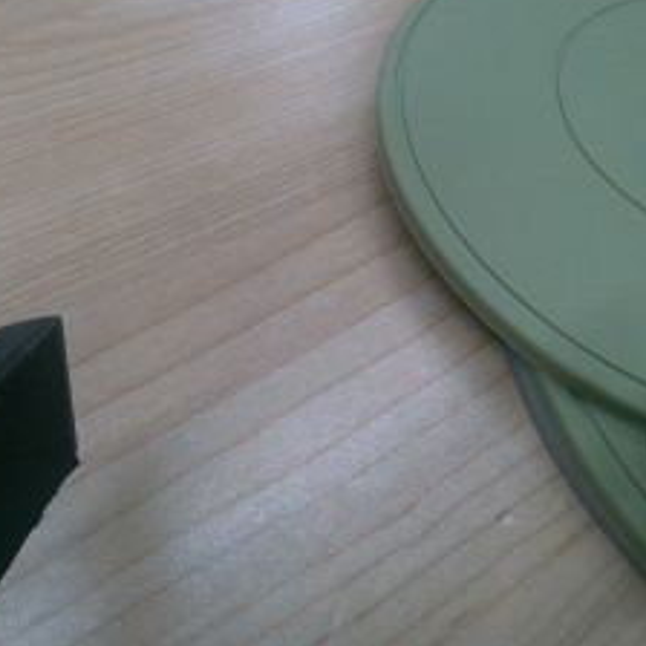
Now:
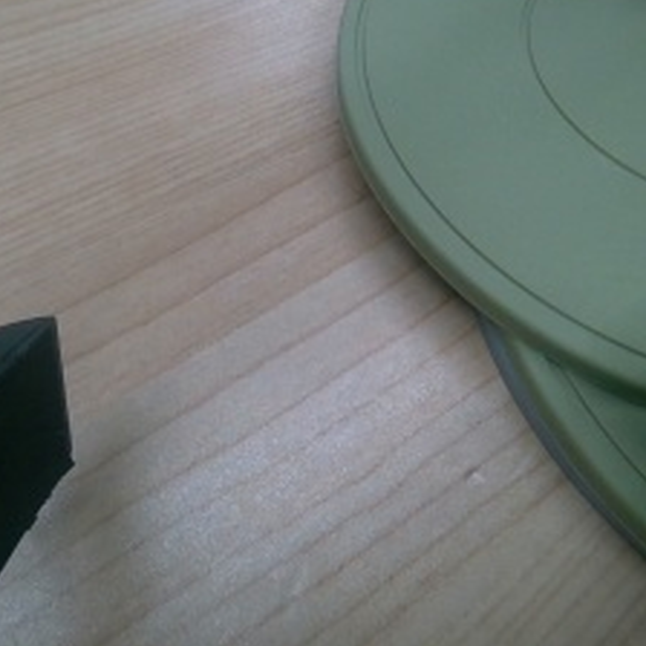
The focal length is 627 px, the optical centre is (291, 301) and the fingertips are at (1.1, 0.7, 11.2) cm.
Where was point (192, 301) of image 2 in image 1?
[237, 339]
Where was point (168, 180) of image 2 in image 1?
[214, 220]
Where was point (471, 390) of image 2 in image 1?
[503, 434]
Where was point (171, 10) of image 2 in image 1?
[217, 55]
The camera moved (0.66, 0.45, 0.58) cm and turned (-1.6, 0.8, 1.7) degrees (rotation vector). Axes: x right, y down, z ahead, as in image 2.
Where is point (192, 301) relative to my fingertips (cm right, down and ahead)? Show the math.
Match in image 1: (237, 339)
Lens distortion: small
Without the rotation = (237, 339) rotated by (1.6, -0.8, -1.7) degrees = (229, 323)
Parallax in x = 229 - 192 = 37 px
Pixels from centre = 229 - 291 = -62 px
Depth = (focal length · move right - pixels from centre · move ahead) / parallax = (627 · 0.66 - (-62) · 0.58) / 37 = (413.82 - (-35.96)) / 37 = 449.78 / 37 = 12.2 cm
Right of the camera = (x - centre x) · depth / focal length = (192 - 291) · 12.2 / 627 = -1.9 cm
Down from the camera = (y - centre y) · depth / focal length = (301 - 301) · 12.2 / 627 = 0.0 cm
From the fingertips = (right, down, depth) - fingertips = (-1.9, 0.0, 12.2) - (1.1, 0.7, 11.2) = (-3.0, -0.7, 1.0) cm
Between the fingers? maybe
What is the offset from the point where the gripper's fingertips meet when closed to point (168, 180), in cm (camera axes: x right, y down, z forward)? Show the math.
Match in image 1: (214, 220)
Lens distortion: small
Without the rotation = (214, 220) rotated by (1.6, -0.8, -1.7) degrees = (202, 204)
Parallax in x = 202 - 168 = 34 px
Pixels from centre = 202 - 291 = -89 px
Depth = (focal length · move right - pixels from centre · move ahead) / parallax = (627 · 0.66 - (-89) · 0.58) / 34 = (413.82 - (-51.62)) / 34 = 465.44 / 34 = 13.7 cm
Right of the camera = (x - centre x) · depth / focal length = (168 - 291) · 13.7 / 627 = -2.7 cm
Down from the camera = (y - centre y) · depth / focal length = (180 - 301) · 13.7 / 627 = -2.6 cm
From the fingertips = (right, down, depth) - fingertips = (-2.7, -2.6, 13.7) - (1.1, 0.7, 11.2) = (-3.8, -3.3, 2.5) cm
Between the fingers? no
